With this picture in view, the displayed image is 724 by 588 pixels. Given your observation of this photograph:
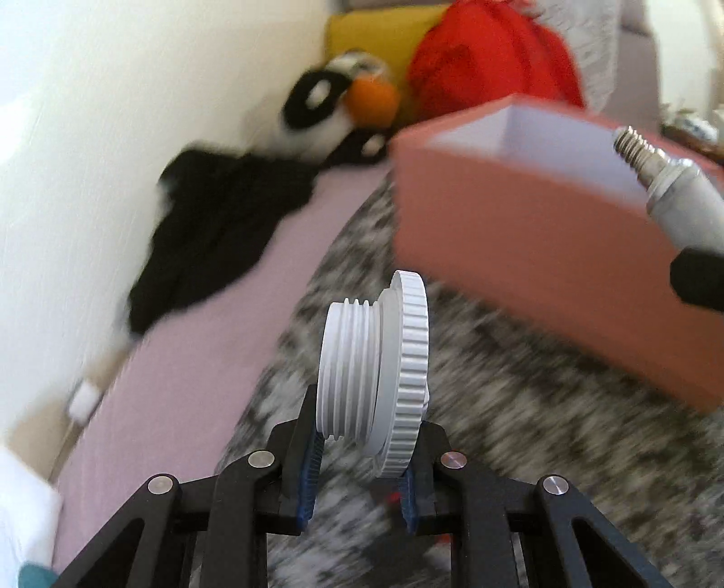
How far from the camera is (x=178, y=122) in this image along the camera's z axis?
33.1cm

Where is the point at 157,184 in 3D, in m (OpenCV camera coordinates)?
(-0.287, -0.171, 0.329)

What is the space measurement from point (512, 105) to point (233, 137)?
0.476 m

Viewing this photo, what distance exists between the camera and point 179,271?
32.7cm

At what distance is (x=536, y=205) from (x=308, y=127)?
1.372 feet

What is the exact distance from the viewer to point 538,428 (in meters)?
0.175

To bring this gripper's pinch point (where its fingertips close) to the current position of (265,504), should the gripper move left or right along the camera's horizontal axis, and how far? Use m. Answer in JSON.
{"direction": "left", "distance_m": 0.022}

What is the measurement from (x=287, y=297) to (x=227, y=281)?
0.090m

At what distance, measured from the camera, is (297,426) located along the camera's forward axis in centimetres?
8.6

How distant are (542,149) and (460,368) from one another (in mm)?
385

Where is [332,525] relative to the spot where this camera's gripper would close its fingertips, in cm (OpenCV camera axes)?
(-1.6, 10.5, 1.8)

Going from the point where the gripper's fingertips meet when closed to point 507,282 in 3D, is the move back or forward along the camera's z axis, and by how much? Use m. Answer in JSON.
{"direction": "forward", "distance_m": 0.081}

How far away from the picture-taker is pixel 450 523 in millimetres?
56

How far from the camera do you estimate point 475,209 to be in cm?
19.5

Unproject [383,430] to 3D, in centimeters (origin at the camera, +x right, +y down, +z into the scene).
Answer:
(0.6, 3.3, 7.1)

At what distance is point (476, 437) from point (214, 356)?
0.240 meters

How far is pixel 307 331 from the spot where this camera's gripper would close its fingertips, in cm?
14.4

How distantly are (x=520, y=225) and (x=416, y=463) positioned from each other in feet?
0.567

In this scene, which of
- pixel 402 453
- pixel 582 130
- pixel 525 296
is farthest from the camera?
pixel 582 130

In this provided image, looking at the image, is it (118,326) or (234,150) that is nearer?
(118,326)

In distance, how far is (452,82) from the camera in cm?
42.5

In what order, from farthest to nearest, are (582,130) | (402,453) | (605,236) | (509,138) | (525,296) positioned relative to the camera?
(509,138), (582,130), (525,296), (605,236), (402,453)

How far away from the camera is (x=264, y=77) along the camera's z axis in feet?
1.521

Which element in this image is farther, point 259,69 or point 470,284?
point 259,69

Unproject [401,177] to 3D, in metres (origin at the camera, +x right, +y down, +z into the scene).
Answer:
(0.035, -0.103, 0.223)

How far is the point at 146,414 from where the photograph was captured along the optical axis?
0.711 ft

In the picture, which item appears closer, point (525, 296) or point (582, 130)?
point (525, 296)
